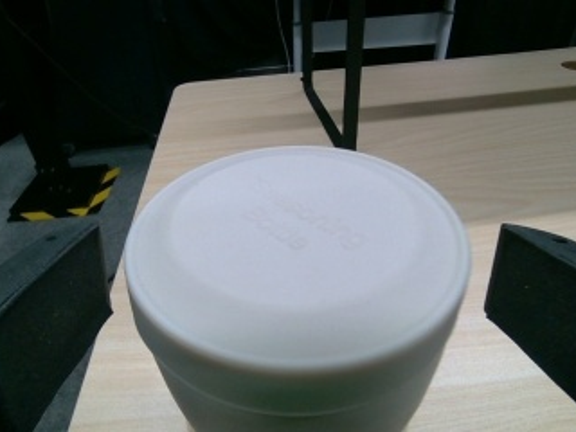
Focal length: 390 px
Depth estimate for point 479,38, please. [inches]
That's 90.6in.
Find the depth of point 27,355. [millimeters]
64mm from the camera.
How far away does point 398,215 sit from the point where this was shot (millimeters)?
I'd say 112mm.
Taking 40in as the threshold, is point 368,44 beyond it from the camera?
yes
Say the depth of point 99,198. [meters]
Roughly 1.469m.
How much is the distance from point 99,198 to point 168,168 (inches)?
That's roughly 49.1in.
